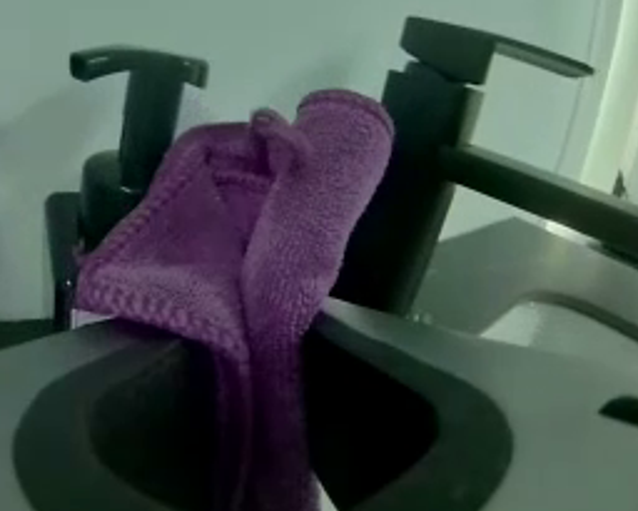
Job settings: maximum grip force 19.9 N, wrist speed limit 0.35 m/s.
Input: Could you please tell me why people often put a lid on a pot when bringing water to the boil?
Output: A lid keeps heat and steam in, so the water boils sooner.
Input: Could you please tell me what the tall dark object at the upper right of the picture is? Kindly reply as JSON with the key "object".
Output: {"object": "faucet"}
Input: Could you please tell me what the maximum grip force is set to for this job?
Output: 19.9 N
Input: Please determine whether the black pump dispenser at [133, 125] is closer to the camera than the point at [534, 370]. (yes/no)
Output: no
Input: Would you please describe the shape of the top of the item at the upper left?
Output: It is shaped roughly like a letter T, with a bar across the top of an upright stem.
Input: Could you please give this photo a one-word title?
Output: Washroom
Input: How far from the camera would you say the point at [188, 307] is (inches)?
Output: It's 3.3 inches away.
